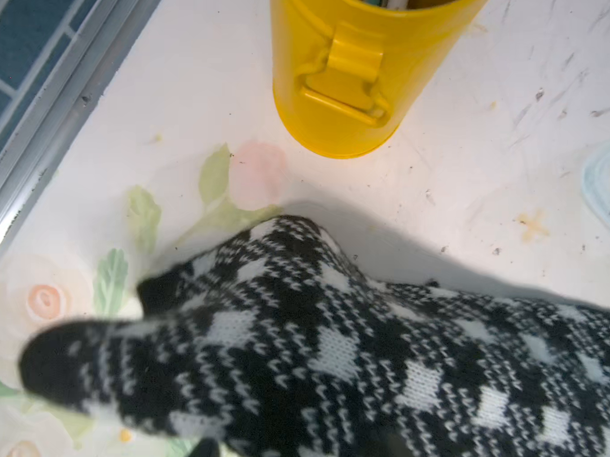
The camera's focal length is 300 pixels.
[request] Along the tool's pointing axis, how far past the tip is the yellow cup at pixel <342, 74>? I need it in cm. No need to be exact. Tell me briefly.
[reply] The approach-axis offset between the TCP and the yellow cup at pixel <342, 74> is 7 centimetres.
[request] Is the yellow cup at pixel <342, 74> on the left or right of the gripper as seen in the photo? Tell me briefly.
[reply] From the hand's current position, the yellow cup at pixel <342, 74> is to the right.
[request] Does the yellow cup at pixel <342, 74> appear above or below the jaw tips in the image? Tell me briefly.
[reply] In the image, the yellow cup at pixel <342, 74> is above the jaw tips.
